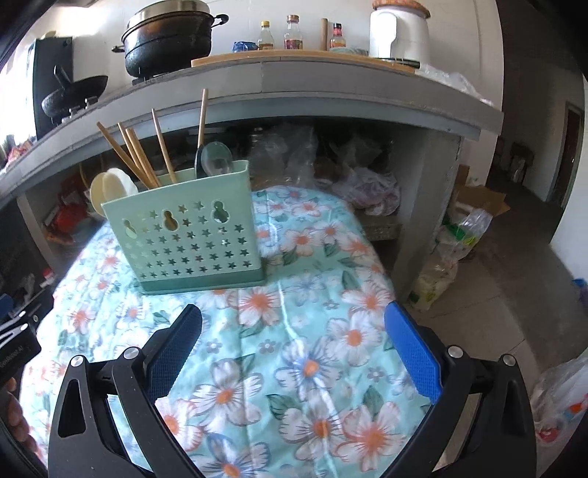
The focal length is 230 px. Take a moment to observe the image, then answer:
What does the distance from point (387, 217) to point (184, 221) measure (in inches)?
23.13

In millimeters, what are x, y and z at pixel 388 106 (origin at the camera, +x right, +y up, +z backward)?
(199, 280, -369)

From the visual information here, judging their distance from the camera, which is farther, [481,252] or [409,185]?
[481,252]

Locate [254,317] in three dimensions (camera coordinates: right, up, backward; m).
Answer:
(-0.042, -0.083, -0.242)

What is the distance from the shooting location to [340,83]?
31.3 cm

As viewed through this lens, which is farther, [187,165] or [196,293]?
[187,165]

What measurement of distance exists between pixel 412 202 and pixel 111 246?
2.392 feet

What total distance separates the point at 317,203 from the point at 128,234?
0.343 metres

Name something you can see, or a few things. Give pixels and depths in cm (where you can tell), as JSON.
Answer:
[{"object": "metal spoon", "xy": [217, 157], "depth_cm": 21.9}, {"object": "mint-green utensil caddy", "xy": [190, 239], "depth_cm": 23.9}, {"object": "white appliance", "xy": [399, 31]}, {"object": "floral tablecloth", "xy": [294, 331], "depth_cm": 23.1}]

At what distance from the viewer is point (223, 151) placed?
0.713ft

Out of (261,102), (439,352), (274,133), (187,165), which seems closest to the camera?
(439,352)

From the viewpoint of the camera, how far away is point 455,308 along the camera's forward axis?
2.585 ft

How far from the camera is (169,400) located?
15.6 cm

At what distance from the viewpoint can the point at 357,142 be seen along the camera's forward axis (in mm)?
625

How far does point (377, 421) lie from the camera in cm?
15.1

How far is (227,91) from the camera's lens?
0.309 meters

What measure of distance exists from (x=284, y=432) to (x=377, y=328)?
0.152 meters

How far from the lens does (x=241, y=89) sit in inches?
12.18
